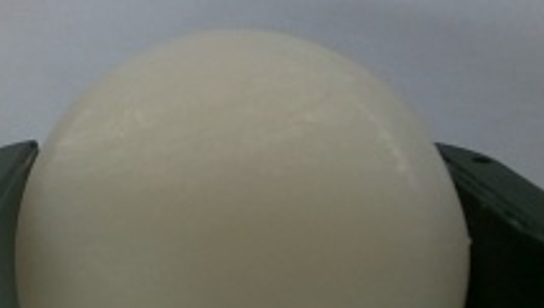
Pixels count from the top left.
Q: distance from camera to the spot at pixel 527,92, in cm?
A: 11.6
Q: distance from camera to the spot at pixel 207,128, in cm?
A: 6.7
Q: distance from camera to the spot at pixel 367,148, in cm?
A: 6.8
